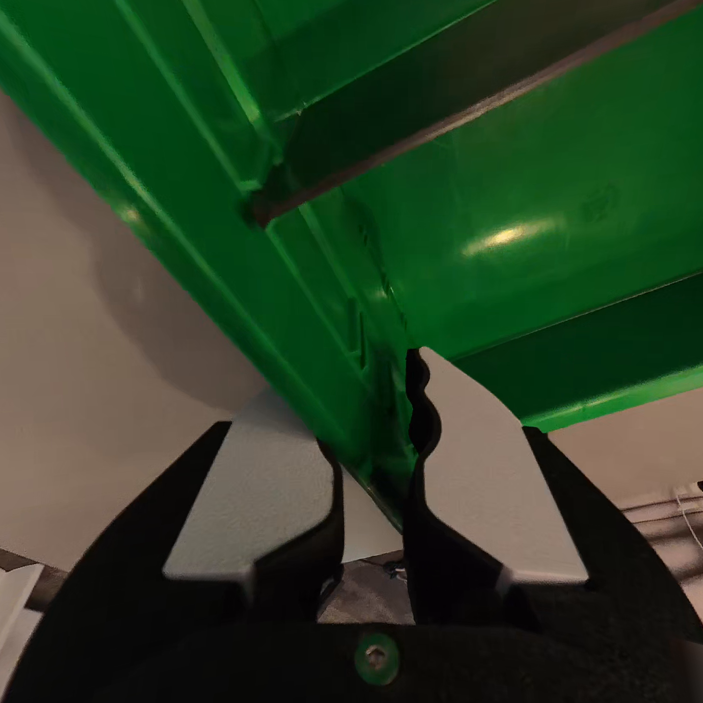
**How far off is pixel (286, 171) from whoever took this picture? A rough figure will do.**
about 9 centimetres

**I need to know which of pixel (509, 443) and pixel (438, 264) is farther from the camera.**
pixel (438, 264)

**Quick sanity check: pixel (483, 409) more than 4 centimetres out from the camera? Reply YES or NO.**
YES

